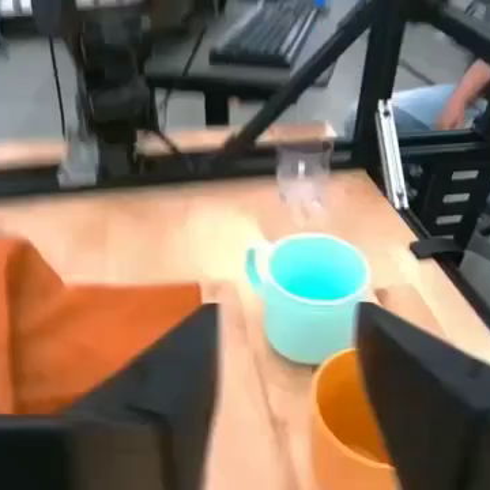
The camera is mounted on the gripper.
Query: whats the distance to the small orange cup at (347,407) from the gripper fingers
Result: 21.5 cm.
